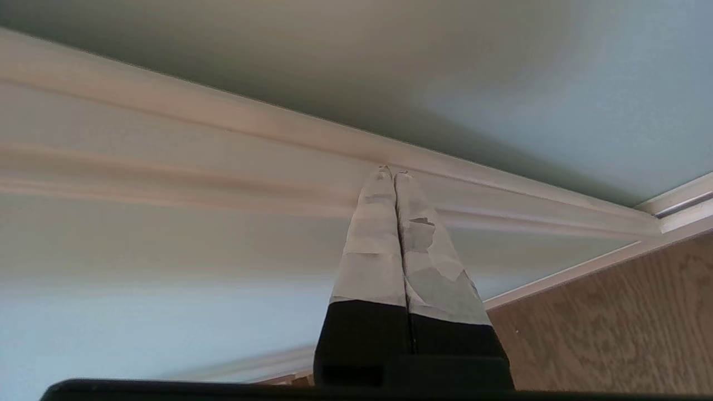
Question: How far is point x=569, y=321 from where the picture was taken?
Options: 299mm | 595mm
Answer: 595mm

Question: How far is point x=658, y=270 located from point x=640, y=304?
Options: 57mm | 27mm | 84mm | 39mm
Answer: 57mm

Question: how far between point x=633, y=336 and point x=594, y=360
Options: 119mm | 200mm | 71mm
Answer: 71mm

Question: What's the range from the camera to point x=633, y=336?
Options: 256mm | 530mm | 124mm
Answer: 530mm

Question: Compute the depth of point x=658, y=270 in camera coordinates.
Options: 1080mm | 2258mm | 247mm | 517mm
Answer: 517mm

